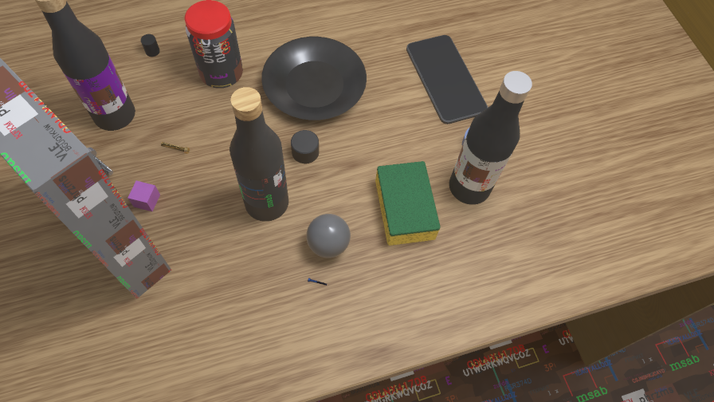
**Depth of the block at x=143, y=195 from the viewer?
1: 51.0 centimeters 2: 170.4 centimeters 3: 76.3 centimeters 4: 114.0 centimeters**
3

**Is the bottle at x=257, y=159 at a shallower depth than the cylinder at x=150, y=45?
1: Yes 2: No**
1

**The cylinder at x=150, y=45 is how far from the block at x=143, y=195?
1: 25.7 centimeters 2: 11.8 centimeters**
1

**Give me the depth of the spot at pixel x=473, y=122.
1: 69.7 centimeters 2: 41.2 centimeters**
1

